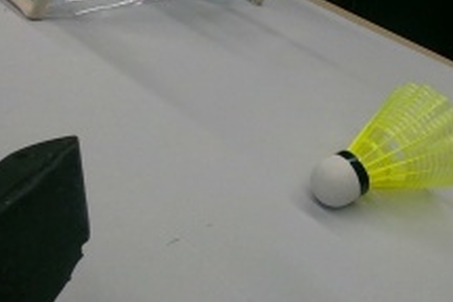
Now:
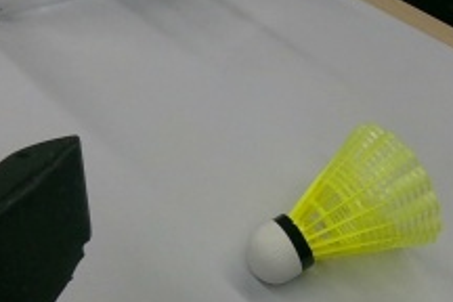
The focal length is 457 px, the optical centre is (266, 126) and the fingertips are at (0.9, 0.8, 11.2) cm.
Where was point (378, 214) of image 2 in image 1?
[420, 146]
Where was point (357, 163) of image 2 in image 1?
[401, 108]
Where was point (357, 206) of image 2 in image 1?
[403, 140]
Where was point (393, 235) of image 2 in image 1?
[432, 166]
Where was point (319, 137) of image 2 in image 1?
[352, 117]
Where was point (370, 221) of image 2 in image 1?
[414, 151]
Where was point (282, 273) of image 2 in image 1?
[344, 192]
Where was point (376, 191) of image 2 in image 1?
[418, 128]
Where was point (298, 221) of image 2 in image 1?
[356, 153]
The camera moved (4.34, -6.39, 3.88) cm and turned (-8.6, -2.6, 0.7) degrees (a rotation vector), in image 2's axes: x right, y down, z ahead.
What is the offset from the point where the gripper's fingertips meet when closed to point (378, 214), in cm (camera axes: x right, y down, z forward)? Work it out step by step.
In image 1: (420, 146)
Lens distortion: small
With the camera's turn undone = (420, 146) rotated by (8.6, 2.6, -0.7) degrees = (444, 75)
Disparity in y = 75 - 214 = -139 px
Pixels from centre = 75 - 126 = -51 px
Depth = (focal length * move down - pixels from centre * move ahead) / disparity = (457 * (-6.39) - (-51) * 3.88) / (-139) = (-2920.23 - (-197.88)) / (-139) = -2722.35 / (-139) = 19.6 cm
Right of the camera = (x - centre x) * depth / focal length = (378 - 266) * 19.6 / 457 = 4.8 cm
Down from the camera = (y - centre y) * depth / focal length = (214 - 126) * 19.6 / 457 = 3.8 cm
Offset = (right, down, depth) - fingertips = (4.8, 3.8, 19.6) - (0.9, 0.8, 11.2) = (3.9, 3.0, 8.4) cm
Between the fingers? no
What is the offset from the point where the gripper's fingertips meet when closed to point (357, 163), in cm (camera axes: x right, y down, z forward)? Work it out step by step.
In image 1: (401, 108)
Lens distortion: small
With the camera's turn undone = (401, 108) rotated by (8.6, 2.6, -0.7) degrees = (426, 36)
Disparity in y = 36 - 163 = -127 px
Pixels from centre = 36 - 126 = -90 px
Depth = (focal length * move down - pixels from centre * move ahead) / disparity = (457 * (-6.39) - (-90) * 3.88) / (-127) = (-2920.23 - (-349.2)) / (-127) = -2571.03 / (-127) = 20.2 cm
Right of the camera = (x - centre x) * depth / focal length = (357 - 266) * 20.2 / 457 = 4.0 cm
Down from the camera = (y - centre y) * depth / focal length = (163 - 126) * 20.2 / 457 = 1.6 cm
Offset = (right, down, depth) - fingertips = (4.0, 1.6, 20.2) - (0.9, 0.8, 11.2) = (3.1, 0.8, 9.0) cm
Between the fingers? no
